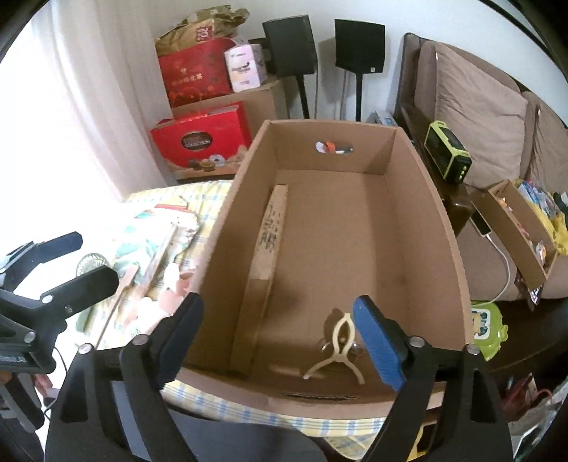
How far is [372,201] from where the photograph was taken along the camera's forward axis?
0.34 meters

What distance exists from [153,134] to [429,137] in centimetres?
83.9

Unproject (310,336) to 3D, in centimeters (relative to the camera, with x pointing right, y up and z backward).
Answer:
(3.7, -11.7, -23.6)

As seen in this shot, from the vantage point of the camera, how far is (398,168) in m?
0.31

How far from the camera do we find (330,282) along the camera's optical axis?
0.896 feet

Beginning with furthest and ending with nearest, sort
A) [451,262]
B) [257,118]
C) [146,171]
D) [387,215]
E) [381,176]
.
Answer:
[257,118], [146,171], [381,176], [387,215], [451,262]

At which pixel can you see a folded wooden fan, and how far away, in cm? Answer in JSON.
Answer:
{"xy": [270, 231], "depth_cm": 31.6}

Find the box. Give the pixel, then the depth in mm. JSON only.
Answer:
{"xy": [241, 213], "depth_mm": 252}

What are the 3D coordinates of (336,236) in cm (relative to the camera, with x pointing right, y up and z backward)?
(8.6, 0.0, -31.4)

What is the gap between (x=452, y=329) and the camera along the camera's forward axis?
131 mm

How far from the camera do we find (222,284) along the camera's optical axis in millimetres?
208

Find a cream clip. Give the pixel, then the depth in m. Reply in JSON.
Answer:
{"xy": [337, 341], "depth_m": 0.213}

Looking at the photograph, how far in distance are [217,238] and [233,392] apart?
0.437ft

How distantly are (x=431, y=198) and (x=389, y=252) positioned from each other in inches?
4.20

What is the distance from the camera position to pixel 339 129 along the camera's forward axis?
33.2 centimetres

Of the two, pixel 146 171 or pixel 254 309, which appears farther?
pixel 146 171

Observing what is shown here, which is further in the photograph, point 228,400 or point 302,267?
point 302,267

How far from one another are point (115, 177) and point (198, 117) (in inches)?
11.75

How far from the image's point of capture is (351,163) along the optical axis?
0.38 m

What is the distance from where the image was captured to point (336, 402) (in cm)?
11.2
